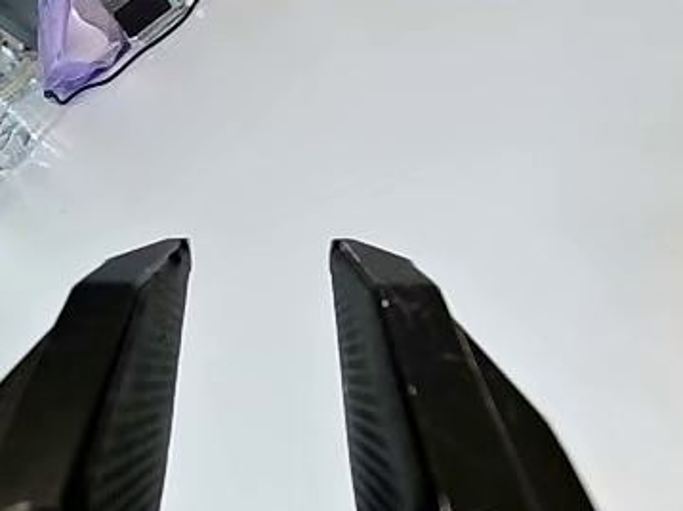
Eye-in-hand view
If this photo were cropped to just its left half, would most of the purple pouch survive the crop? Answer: Yes
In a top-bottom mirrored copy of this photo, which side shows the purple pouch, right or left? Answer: Left
